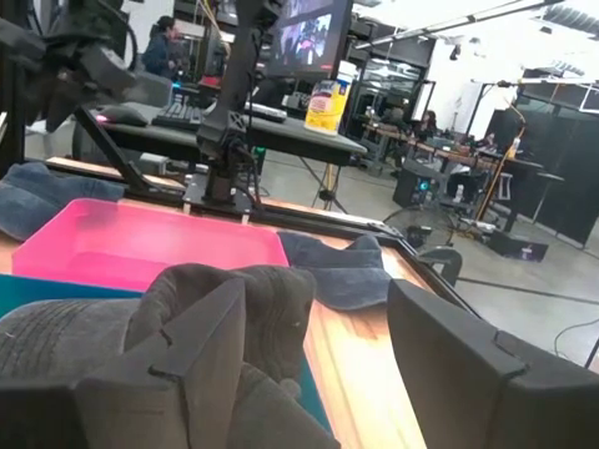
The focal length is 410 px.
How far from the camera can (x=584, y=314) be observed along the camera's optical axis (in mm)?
3017

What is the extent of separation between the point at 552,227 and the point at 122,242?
16.147 feet

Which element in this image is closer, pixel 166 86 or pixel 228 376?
pixel 228 376

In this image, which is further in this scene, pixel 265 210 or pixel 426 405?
pixel 265 210

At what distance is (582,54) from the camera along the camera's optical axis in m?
4.315

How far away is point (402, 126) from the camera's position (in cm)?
502.6

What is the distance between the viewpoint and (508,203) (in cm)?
410.7

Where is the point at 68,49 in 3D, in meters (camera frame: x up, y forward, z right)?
(0.204, 0.457, -0.270)

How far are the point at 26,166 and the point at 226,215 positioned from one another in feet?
1.047

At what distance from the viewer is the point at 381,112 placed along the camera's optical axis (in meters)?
5.080

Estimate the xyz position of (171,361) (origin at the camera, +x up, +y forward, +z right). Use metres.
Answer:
(-0.021, 0.061, -0.020)

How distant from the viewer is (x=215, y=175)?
73.8 cm

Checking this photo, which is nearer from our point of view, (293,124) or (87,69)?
(87,69)

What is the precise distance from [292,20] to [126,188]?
84.1cm

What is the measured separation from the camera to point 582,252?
4639 millimetres

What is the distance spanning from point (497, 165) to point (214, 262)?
13.245 ft

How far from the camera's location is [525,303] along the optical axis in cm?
294.7

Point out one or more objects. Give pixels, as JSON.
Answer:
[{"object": "grey hat", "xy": [136, 337]}]
